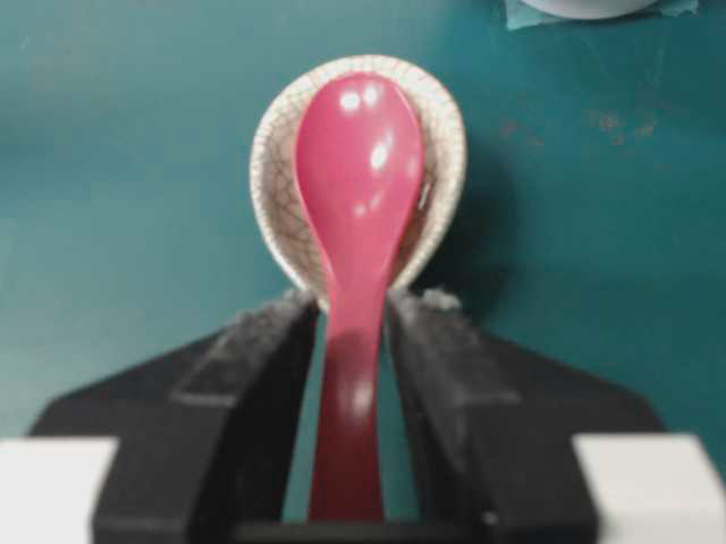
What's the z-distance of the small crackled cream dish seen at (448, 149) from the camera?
Somewhere near 219mm.

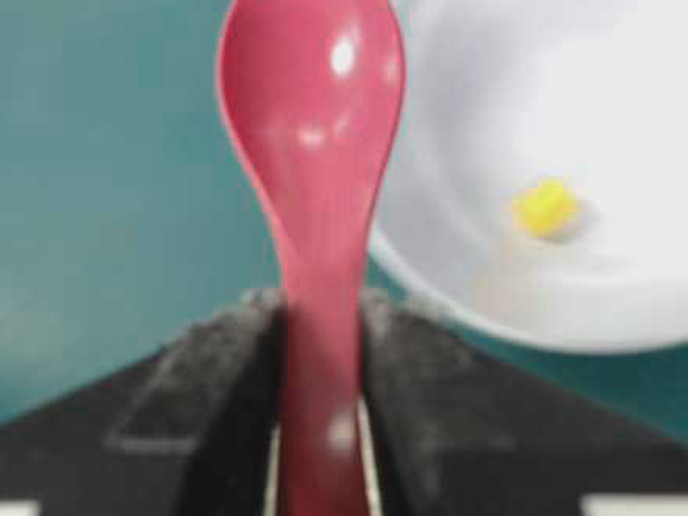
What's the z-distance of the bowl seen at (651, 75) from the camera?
Somewhere near 347mm.

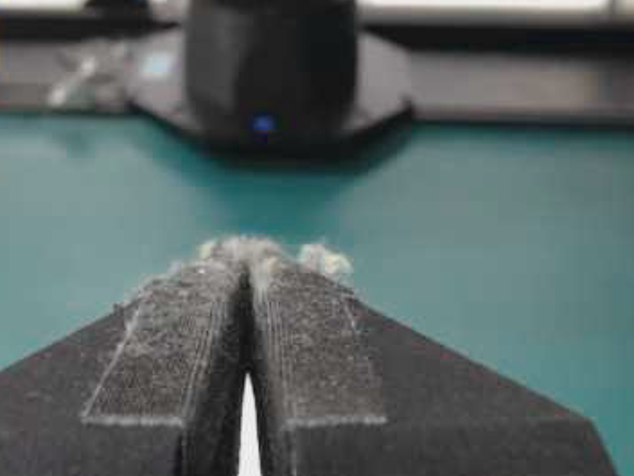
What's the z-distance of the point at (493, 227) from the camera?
Somewhere near 748mm.

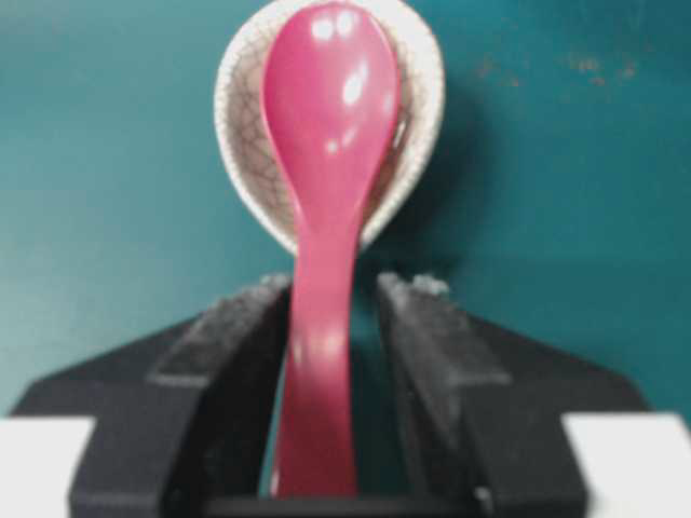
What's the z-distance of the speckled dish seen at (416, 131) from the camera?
Somewhere near 194mm.

